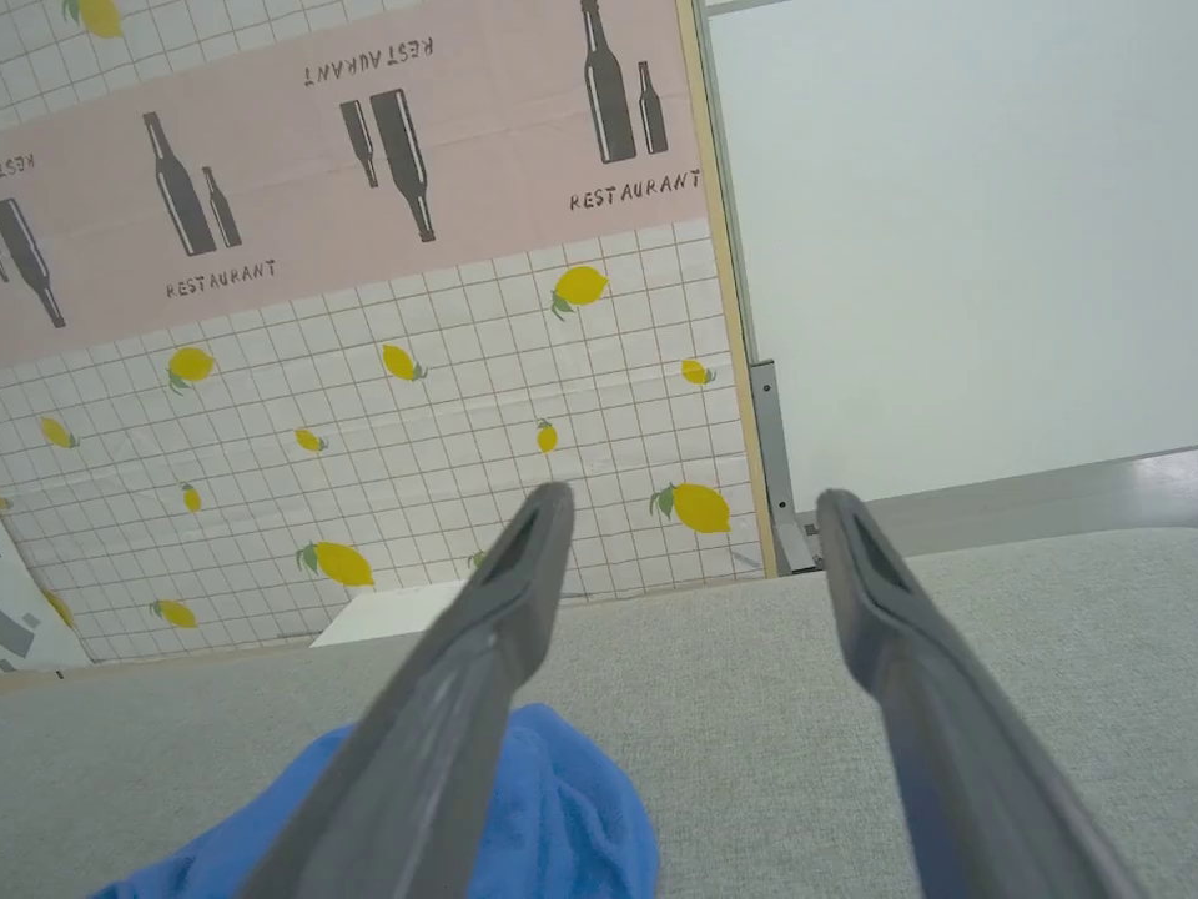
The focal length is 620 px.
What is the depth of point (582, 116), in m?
0.76
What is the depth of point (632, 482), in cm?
92.3
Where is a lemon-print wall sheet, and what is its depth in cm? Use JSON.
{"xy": [303, 478], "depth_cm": 93.8}
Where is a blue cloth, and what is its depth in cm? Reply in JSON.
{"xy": [569, 840], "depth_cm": 23.2}
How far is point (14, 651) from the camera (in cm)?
107.9
